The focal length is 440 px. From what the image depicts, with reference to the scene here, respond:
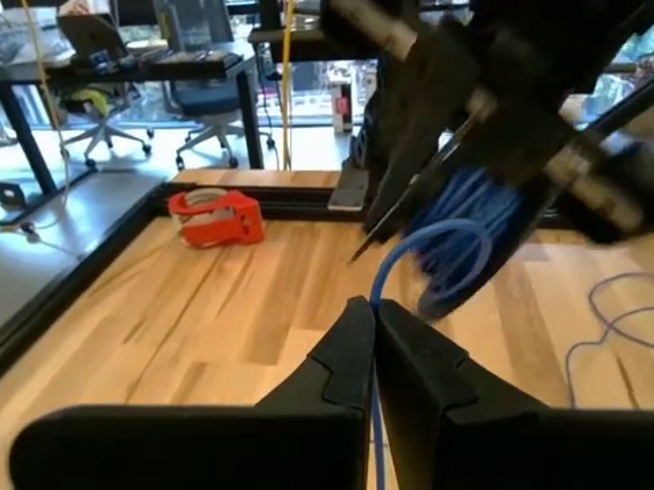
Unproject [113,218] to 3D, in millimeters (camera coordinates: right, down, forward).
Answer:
(-1220, -152, 2514)

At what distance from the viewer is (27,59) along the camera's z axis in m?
2.200

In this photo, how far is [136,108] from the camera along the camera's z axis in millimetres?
3425

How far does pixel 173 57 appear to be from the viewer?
1848mm

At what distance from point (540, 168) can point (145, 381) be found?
0.389m

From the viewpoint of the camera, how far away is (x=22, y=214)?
2.570m

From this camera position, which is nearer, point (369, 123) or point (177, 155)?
point (369, 123)

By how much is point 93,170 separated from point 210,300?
3.073 meters

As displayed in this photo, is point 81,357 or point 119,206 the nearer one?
point 81,357

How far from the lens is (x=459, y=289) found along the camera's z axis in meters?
0.175

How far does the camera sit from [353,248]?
0.588 m

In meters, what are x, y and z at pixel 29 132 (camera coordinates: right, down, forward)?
(-1.740, -0.657, 2.560)

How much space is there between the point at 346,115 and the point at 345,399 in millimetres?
3358

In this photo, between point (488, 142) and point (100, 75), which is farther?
point (100, 75)

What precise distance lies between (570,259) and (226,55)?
169.2 cm

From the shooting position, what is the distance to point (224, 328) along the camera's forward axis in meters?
0.473

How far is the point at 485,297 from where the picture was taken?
19.26 inches

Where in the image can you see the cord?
(376,285)
